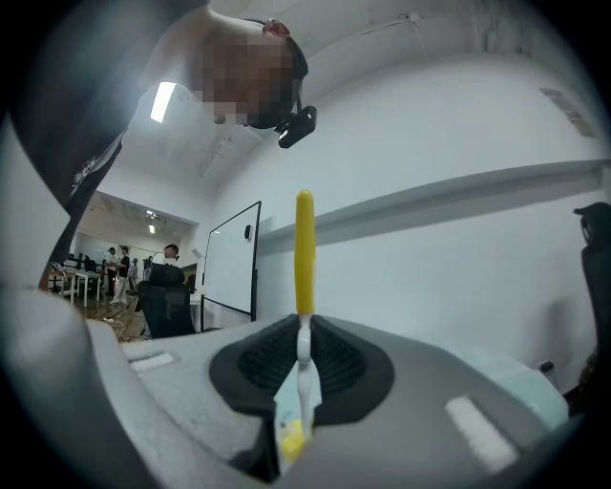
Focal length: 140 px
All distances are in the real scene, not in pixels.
What distance is there between the spot at pixel (x=358, y=257) and the spot at pixel (x=237, y=272)? Roughly is fine. -> 4 ft
What distance is there between the spot at pixel (x=428, y=226) and the spot at pixel (x=272, y=244)? Roughly is fine. -> 5 ft
What distance is there between the spot at pixel (x=348, y=216) and the spot at pixel (x=205, y=183)? Roughly is fine. -> 12 ft
Can you see whether the spot at pixel (x=280, y=246) or the spot at pixel (x=428, y=226) is farther from the camera? -> the spot at pixel (x=280, y=246)
the spot at pixel (x=348, y=216) vs the spot at pixel (x=237, y=272), which is further away -> the spot at pixel (x=237, y=272)
The spot at pixel (x=272, y=244) vs the spot at pixel (x=358, y=257), which is nearer the lens? -> the spot at pixel (x=358, y=257)
Range to the spot at pixel (x=205, y=183)? Roughly is fine. -> 10 ft
